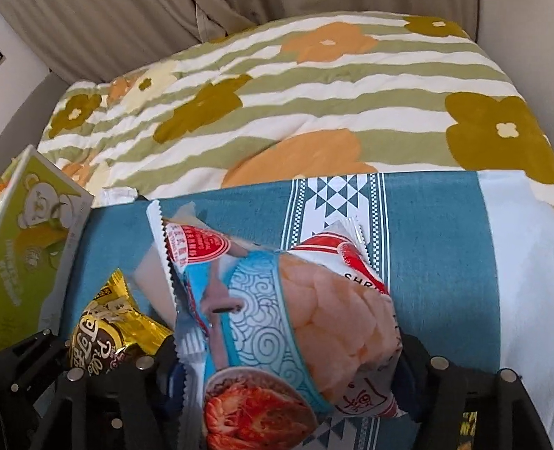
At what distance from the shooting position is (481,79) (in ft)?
1.306

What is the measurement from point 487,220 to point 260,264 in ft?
0.499

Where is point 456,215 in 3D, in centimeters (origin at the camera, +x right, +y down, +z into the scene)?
(11.7, -0.8, 14.2)

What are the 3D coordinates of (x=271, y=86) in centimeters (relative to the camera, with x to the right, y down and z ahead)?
(-1.8, -34.2, 57.8)

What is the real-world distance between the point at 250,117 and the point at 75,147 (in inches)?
31.42

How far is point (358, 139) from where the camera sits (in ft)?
1.386

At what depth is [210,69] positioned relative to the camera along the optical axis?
75.7 centimetres

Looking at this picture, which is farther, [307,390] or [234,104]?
[234,104]

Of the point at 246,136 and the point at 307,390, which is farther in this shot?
the point at 246,136

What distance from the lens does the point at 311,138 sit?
46.0 cm

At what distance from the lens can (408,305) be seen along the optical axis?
5.11 inches

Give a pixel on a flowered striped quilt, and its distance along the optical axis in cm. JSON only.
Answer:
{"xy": [311, 115], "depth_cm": 49.4}

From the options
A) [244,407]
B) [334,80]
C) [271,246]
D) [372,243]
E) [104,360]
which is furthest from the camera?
[334,80]

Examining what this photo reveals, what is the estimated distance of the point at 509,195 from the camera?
0.126m

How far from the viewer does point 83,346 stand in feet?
0.363

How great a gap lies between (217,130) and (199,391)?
0.554 metres

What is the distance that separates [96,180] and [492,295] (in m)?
0.908

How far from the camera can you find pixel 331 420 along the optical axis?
0.112m
